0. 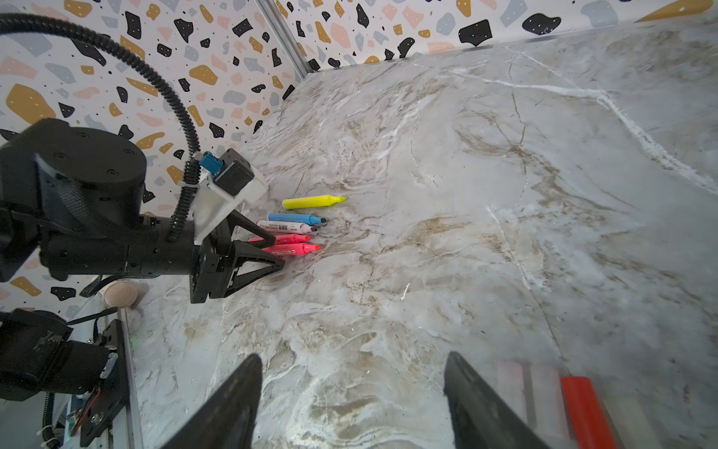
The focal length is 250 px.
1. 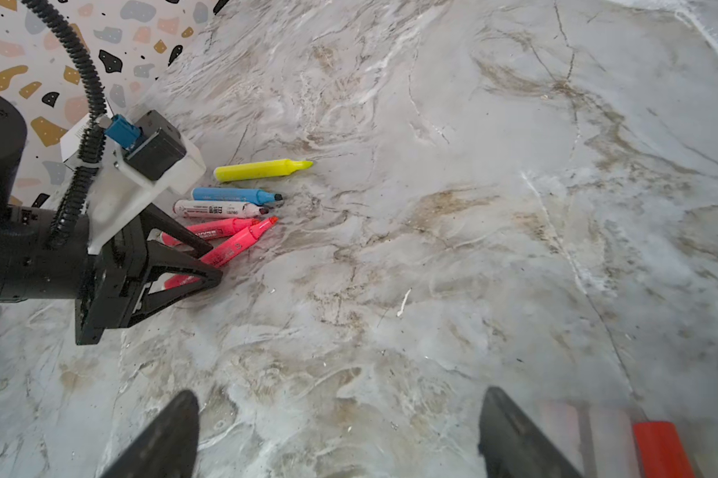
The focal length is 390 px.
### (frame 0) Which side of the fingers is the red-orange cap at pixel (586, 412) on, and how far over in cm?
Best guess: 13.5 cm to the right.

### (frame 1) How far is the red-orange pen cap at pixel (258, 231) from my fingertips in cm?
Something like 26.5 cm.

